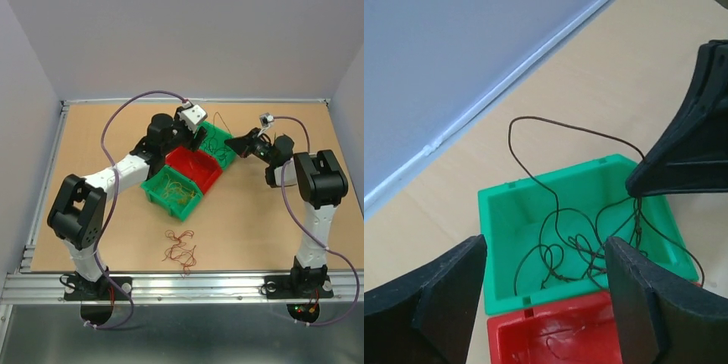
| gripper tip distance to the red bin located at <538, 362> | 19.4 cm |
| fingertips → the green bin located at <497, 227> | 17.3 cm |
